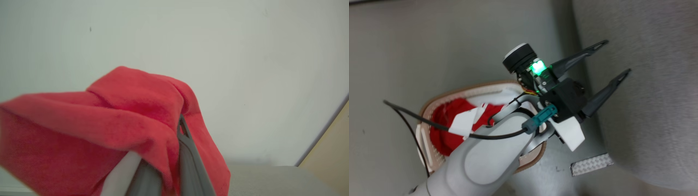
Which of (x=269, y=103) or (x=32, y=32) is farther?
(x=269, y=103)

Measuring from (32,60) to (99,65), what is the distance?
136mm

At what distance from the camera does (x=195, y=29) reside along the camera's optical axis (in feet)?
1.100

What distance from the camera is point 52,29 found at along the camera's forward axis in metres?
0.261

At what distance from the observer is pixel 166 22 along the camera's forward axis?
0.313 m

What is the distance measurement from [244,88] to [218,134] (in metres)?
0.192

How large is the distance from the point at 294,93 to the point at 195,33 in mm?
508

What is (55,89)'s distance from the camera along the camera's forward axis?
30.7 cm

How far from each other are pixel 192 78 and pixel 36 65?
1.228 feet

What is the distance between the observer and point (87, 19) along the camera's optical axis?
0.272m

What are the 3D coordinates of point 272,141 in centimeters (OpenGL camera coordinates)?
(47.0, -15.7, -61.9)

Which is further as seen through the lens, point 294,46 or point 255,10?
point 294,46

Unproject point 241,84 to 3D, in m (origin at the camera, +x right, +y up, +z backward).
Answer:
(0.226, 0.081, -0.440)

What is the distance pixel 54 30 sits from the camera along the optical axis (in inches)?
10.33

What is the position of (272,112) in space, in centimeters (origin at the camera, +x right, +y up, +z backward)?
(40.7, -1.3, -53.6)

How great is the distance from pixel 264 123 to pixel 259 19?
0.391 m

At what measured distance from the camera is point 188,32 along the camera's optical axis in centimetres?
33.4

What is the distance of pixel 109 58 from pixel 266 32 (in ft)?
1.457

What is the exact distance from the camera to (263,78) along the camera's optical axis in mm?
452

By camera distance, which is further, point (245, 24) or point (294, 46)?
point (294, 46)

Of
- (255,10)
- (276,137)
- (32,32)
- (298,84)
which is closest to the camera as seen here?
(32,32)

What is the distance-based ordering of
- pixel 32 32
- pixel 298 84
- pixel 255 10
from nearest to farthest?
1. pixel 32 32
2. pixel 255 10
3. pixel 298 84

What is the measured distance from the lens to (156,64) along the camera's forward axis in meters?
0.346
